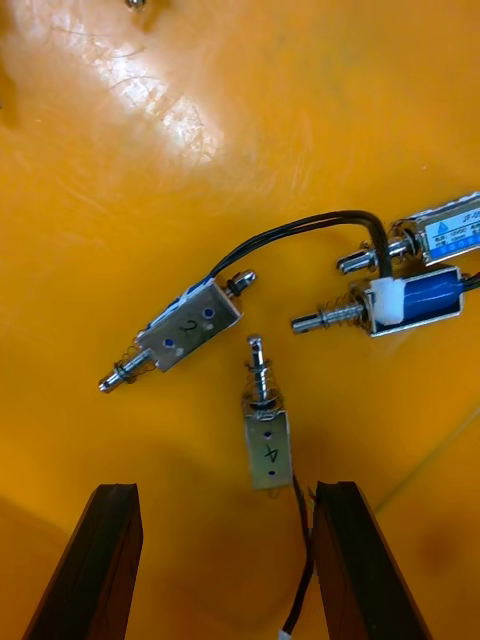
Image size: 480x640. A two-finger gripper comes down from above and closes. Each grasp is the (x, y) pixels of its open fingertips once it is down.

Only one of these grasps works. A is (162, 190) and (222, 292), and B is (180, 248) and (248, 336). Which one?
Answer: B

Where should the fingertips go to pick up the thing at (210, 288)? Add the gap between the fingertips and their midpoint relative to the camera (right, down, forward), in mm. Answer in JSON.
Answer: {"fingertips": [[175, 240], [246, 344]], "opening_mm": 40, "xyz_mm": [-6, -5, 124]}

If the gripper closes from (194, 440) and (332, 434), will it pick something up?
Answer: Yes

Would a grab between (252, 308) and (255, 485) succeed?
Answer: No

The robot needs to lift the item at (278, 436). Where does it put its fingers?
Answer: [[209, 408], [315, 397]]

